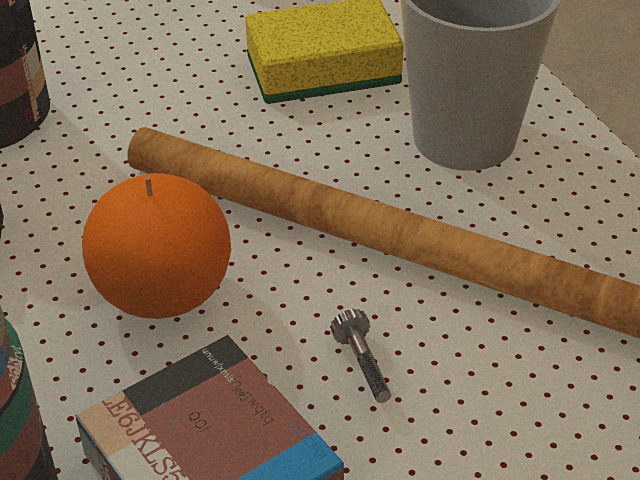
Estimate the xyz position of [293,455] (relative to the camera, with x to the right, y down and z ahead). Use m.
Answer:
(-0.011, 0.091, 0.484)

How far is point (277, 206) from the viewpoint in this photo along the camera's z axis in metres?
0.619

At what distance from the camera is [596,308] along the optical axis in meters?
0.560

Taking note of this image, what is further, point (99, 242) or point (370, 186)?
point (370, 186)

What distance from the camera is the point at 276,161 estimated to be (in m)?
0.672

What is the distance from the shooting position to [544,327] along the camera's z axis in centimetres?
57.5

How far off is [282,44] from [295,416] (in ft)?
0.933

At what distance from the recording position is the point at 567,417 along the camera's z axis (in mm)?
534

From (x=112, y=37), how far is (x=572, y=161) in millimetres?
314

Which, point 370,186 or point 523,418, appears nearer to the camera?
point 523,418

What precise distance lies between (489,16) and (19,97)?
275 mm

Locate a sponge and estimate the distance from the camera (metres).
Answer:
[323, 49], 0.700 metres

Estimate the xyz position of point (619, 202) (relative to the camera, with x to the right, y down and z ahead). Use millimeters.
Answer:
(168, -21, 644)

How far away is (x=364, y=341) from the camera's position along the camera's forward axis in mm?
552

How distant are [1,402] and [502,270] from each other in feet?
0.863

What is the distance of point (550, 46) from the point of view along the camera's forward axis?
1909mm

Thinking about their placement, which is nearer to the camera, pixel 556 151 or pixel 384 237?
pixel 384 237

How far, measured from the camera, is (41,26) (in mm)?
777
